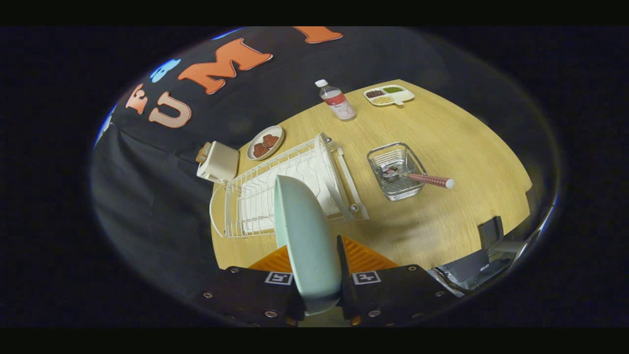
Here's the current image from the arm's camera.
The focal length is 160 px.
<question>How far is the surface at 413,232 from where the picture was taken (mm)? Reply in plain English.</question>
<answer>Measured from the camera, the surface at 413,232 is 278 mm away.</answer>
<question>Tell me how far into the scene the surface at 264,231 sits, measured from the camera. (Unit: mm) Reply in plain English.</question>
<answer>The camera is separated from the surface at 264,231 by 455 mm.</answer>
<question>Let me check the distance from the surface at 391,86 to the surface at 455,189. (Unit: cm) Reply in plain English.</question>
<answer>From the surface at 391,86 to the surface at 455,189 it is 41.8 cm.</answer>
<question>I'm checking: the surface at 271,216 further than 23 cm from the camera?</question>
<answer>Yep.</answer>
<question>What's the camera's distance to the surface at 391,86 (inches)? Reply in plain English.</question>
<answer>The surface at 391,86 is at a depth of 16.0 in.</answer>
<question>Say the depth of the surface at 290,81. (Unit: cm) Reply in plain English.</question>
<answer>The distance between the lens and the surface at 290,81 is 53.2 cm.</answer>
